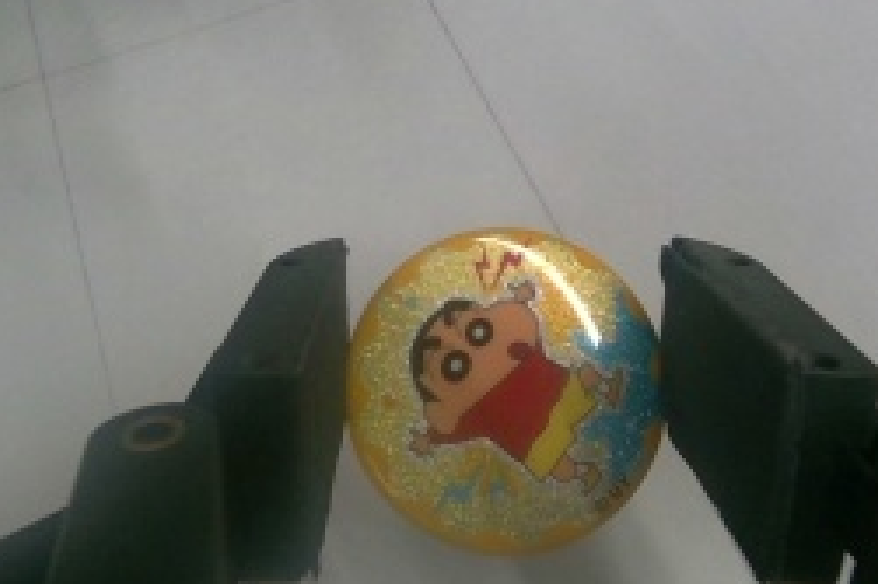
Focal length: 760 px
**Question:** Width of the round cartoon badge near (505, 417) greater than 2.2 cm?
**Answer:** Yes

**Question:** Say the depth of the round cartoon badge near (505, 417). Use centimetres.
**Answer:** The depth is 8.5 cm.

